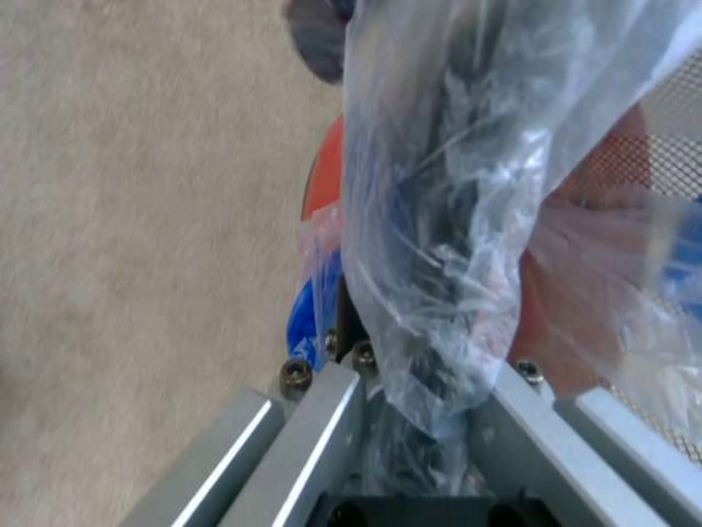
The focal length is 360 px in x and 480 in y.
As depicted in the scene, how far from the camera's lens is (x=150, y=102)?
1.272ft

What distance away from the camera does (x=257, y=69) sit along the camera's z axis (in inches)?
17.02

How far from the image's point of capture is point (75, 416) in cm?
35.9

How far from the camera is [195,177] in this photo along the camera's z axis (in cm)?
40.8

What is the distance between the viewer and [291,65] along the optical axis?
449mm

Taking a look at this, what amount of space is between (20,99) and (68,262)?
4.86 inches

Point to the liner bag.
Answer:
(439, 219)

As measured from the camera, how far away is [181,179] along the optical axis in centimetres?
40.2

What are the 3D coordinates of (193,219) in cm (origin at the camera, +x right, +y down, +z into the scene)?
(-17.9, -3.6, 40.8)

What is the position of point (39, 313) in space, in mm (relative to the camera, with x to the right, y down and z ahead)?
(-306, 38, 348)

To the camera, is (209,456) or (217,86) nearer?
(209,456)

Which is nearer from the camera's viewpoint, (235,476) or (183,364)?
(235,476)

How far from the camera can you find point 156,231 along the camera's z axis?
1.289 feet

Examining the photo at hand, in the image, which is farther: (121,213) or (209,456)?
(121,213)

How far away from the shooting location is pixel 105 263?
1.224 feet

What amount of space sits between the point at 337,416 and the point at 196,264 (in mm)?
374

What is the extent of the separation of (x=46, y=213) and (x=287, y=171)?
0.249m

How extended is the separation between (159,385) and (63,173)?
0.621ft
